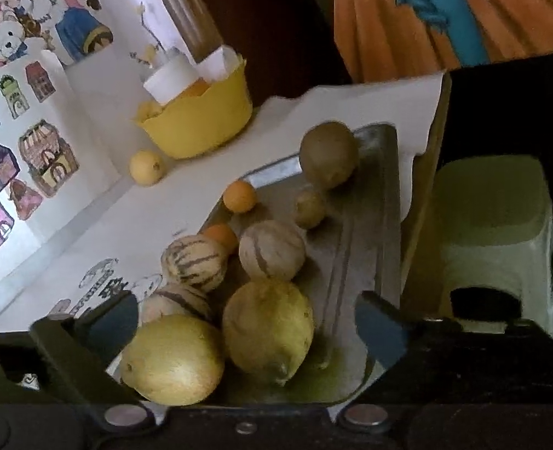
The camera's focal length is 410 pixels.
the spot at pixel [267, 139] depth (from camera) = 58.8 centimetres
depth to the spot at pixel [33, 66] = 51.0 centimetres
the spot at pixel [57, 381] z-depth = 6.5 centimetres
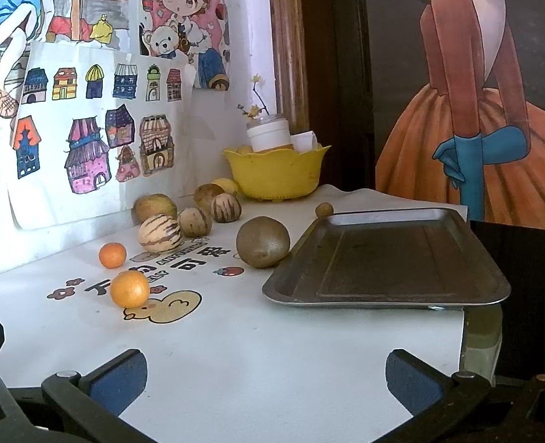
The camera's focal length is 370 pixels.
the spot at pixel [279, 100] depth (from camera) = 82.1 centimetres
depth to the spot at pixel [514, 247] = 81.9 centimetres
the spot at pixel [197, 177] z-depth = 71.1 centimetres
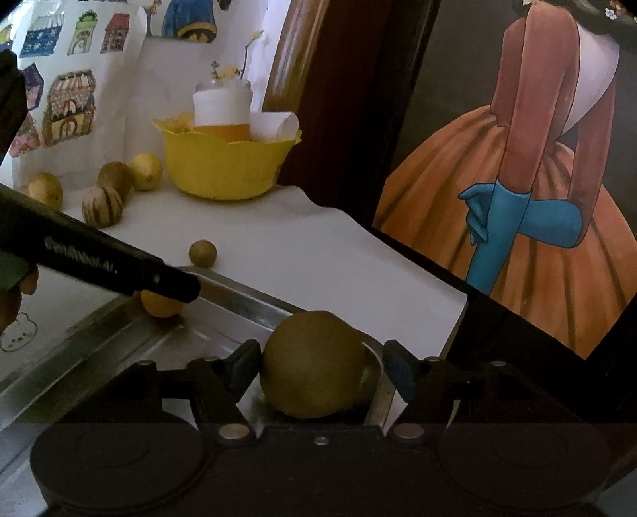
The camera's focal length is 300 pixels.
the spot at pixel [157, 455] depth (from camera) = 4.2 centimetres
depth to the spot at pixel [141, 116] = 34.6 centimetres
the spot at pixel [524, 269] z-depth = 48.5 centimetres
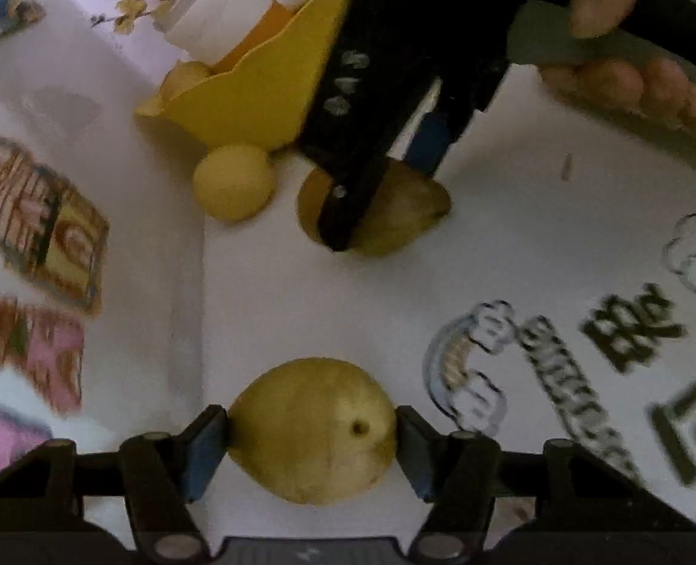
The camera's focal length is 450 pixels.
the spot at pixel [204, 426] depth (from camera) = 11.3 centimetres
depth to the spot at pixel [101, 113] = 28.8 centimetres
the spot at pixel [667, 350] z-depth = 12.9 centimetres
